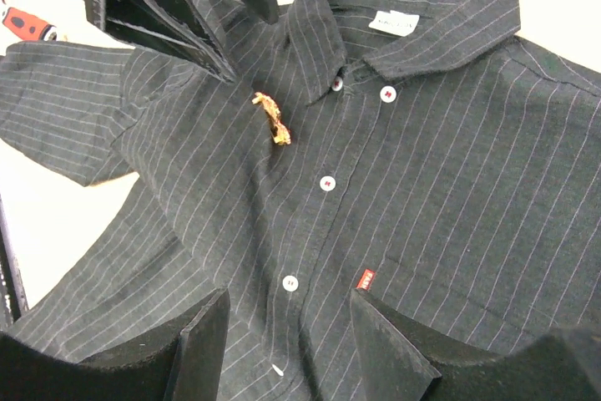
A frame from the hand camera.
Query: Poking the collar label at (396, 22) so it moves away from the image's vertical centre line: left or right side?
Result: left
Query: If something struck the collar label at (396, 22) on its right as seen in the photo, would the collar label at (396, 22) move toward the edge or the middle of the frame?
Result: the middle
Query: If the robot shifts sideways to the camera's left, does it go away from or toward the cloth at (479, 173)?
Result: away from
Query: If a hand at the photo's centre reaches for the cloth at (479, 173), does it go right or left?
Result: right
